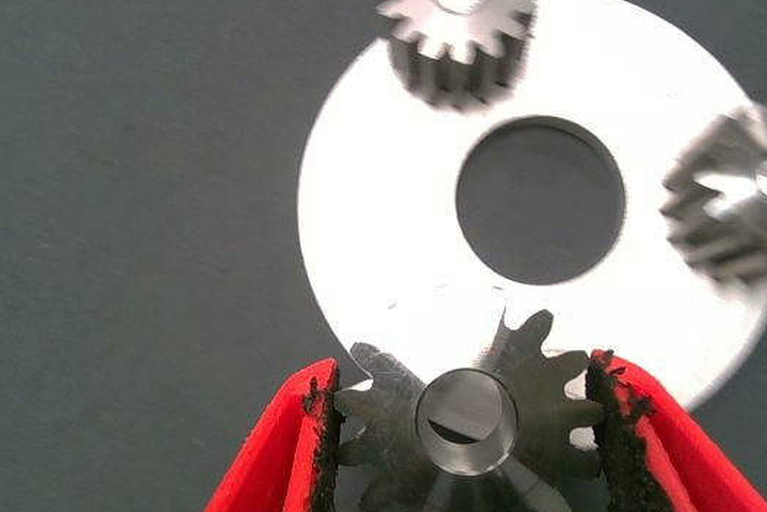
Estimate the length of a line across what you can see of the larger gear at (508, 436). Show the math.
Actual span ≈ 3.9 cm
Edge pixels: (347, 465), (599, 420)
Apparent span = √((599 - 347)² + (465 - 420)²) = 256 px
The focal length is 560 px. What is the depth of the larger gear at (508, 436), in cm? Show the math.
Distance from the camera = focal length × actual span / apparent span = 560 × 3.9 / 256 = 8.5 cm
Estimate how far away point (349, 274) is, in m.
0.159
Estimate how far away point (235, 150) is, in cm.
17.3
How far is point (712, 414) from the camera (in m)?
0.153
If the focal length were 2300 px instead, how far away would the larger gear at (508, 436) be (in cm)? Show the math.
Distance from the camera = focal length × actual span / apparent span = 2300 × 3.9 / 256 = 35.0 cm
